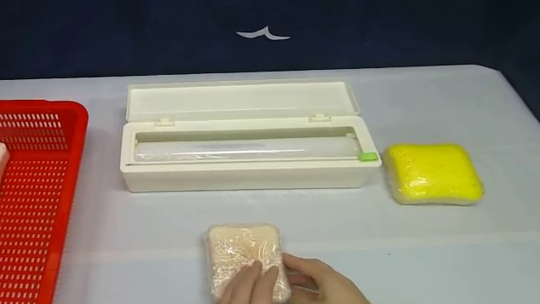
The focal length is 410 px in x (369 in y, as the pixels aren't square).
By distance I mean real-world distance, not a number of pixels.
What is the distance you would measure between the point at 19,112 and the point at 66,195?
0.615 ft

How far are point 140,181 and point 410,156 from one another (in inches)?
14.68

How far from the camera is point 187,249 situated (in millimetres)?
555

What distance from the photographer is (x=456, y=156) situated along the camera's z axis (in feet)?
2.060

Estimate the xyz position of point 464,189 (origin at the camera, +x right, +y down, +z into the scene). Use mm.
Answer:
(243, 51, 623)

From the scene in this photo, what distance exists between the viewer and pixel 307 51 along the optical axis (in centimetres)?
73.2

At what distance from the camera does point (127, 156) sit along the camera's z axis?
53.5cm

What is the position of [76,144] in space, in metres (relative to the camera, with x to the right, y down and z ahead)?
(-0.255, -0.009, 0.504)

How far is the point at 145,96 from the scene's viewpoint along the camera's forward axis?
1.903 ft

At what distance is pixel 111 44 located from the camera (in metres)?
0.621

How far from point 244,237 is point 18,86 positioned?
55.7 cm

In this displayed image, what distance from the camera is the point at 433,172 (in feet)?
2.019

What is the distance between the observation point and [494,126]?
2.422 ft

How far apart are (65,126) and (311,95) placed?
368 mm

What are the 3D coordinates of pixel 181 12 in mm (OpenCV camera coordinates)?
(-130, -238, 595)

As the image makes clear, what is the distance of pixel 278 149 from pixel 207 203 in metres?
0.134

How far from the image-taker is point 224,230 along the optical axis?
525mm
